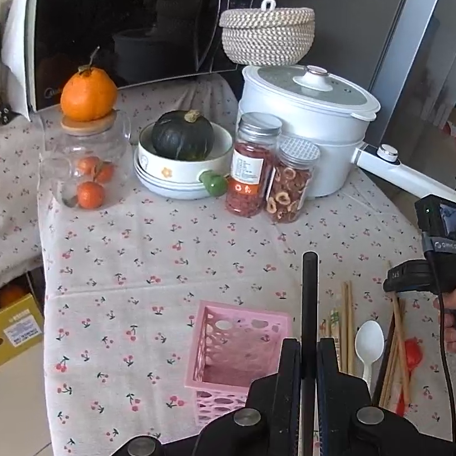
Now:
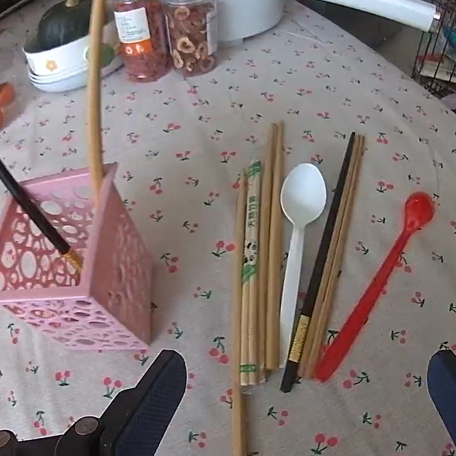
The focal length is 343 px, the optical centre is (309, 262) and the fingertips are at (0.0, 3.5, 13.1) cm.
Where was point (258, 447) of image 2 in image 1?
out of view
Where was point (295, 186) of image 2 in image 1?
[364, 336]
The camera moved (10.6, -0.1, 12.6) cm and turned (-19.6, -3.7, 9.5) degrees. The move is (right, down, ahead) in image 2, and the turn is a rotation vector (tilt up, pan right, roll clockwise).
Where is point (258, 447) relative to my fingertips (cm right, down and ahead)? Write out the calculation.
Match in image 1: out of view, so can't triangulate
Depth ≈ 19.0 cm
Right of the camera ≈ -3.1 cm
Down from the camera ≈ 11.6 cm
Offset = (right, down, depth) − fingertips = (-3.1, 11.6, 19.0) − (0.0, 3.5, 13.1) = (-3.1, 8.1, 5.9) cm
Would the fingertips close on that exact spot? no
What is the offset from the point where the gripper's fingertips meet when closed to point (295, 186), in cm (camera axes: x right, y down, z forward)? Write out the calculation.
Match in image 1: (364, 336)
Lens distortion: small
Corrected for the turn = (364, 336) rotated by (19.6, 3.7, -9.5) degrees = (388, 206)
Parallax in x = 388 − 295 = 93 px
Pixels from centre = 388 − 309 = 79 px
Depth = (focal length × move right − pixels from centre × move ahead) / parallax = (343 × 10.6 − 79 × 12.6) / 93 = (3635.8 − 995.4) / 93 = 2640.4 / 93 = 28.4 cm
Right of the camera = (x − centre x) × depth / focal length = (295 − 309) × 28.4 / 343 = -1.2 cm
Down from the camera = (y − centre y) × depth / focal length = (186 − 262) × 28.4 / 343 = -6.3 cm
Offset = (right, down, depth) − fingertips = (-1.2, -6.3, 28.4) − (0.0, 3.5, 13.1) = (-1.2, -9.8, 15.3) cm
Would the fingertips close on that exact spot? no
